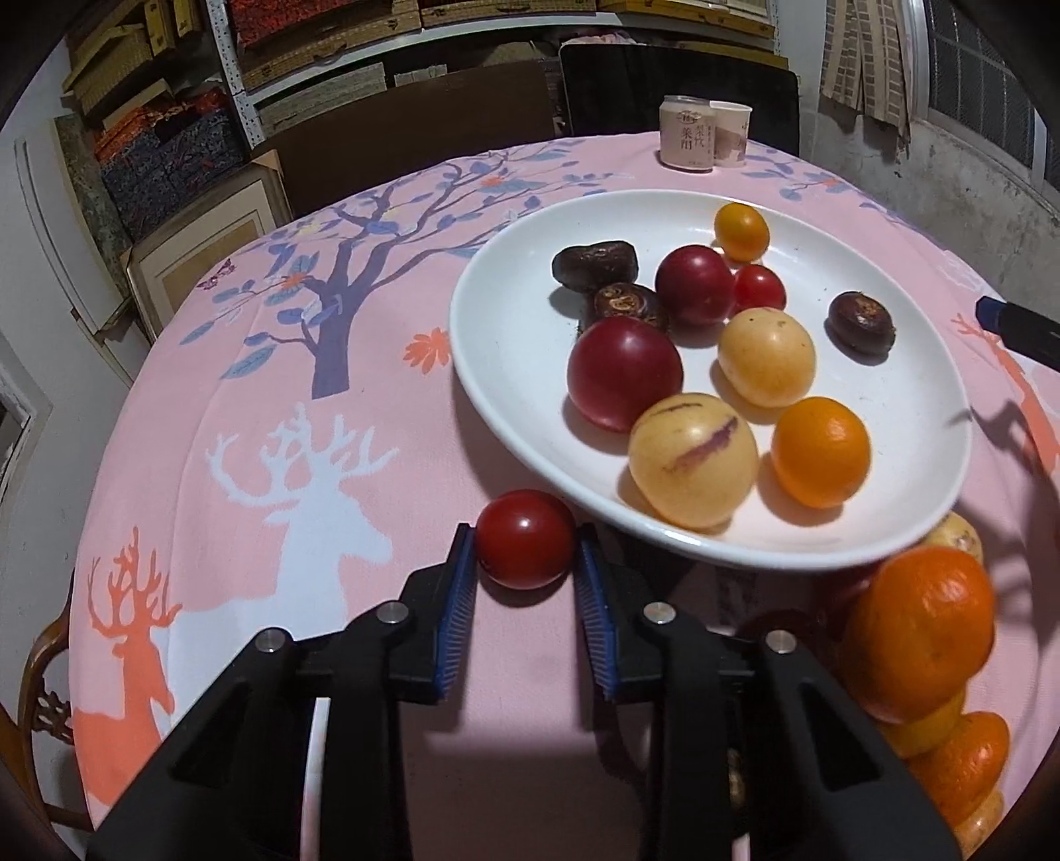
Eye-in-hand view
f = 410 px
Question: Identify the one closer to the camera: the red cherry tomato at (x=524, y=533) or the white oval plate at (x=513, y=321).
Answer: The red cherry tomato is nearer the lens.

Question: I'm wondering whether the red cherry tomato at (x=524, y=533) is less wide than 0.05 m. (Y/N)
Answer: Y

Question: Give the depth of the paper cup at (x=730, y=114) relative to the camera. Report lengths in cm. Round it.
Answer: Its depth is about 32 cm.

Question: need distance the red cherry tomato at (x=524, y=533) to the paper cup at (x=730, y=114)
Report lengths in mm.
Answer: I get 511 mm.

